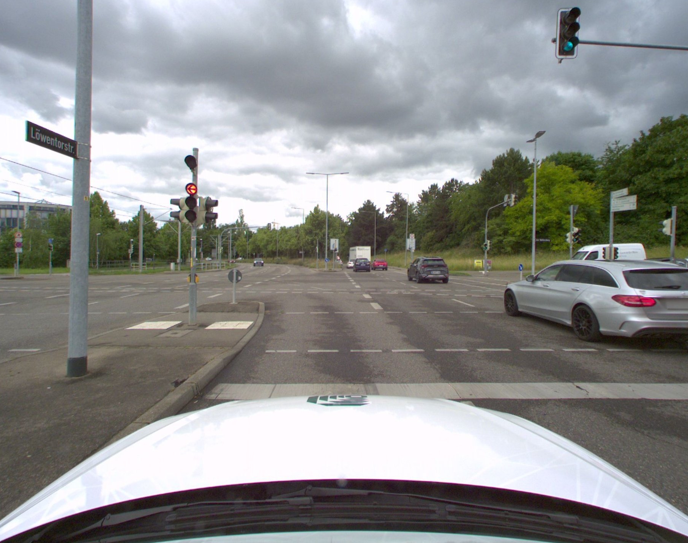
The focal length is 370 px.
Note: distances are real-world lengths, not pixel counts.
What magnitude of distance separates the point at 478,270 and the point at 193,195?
3482cm

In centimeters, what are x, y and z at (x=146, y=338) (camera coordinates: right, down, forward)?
(-369, 122, 681)

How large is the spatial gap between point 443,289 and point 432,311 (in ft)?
24.8

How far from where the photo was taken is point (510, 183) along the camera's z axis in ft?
180

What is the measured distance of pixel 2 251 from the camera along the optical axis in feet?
172

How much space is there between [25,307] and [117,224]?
60.0 m

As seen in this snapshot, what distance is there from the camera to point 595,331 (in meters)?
6.61

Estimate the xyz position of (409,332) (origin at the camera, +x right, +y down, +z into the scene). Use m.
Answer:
(1.33, 1.22, 7.62)

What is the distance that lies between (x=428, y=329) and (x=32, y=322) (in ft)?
30.8

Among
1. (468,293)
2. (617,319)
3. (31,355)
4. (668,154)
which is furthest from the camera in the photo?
(668,154)

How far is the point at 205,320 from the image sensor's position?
342 inches

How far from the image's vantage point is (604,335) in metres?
6.39

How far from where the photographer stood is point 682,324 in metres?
5.46

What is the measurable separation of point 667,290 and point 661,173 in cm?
5148

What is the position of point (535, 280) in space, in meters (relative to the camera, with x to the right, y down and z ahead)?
(4.16, 0.18, 8.18)

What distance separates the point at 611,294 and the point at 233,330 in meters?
6.91

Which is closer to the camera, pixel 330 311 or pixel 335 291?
pixel 330 311

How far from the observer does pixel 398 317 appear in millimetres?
9462

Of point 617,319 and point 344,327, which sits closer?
point 617,319

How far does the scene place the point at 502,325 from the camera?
8.13m

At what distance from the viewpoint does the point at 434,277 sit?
21797 millimetres

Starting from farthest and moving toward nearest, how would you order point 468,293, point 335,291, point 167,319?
point 335,291 > point 468,293 > point 167,319

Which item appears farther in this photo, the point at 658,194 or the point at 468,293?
the point at 658,194
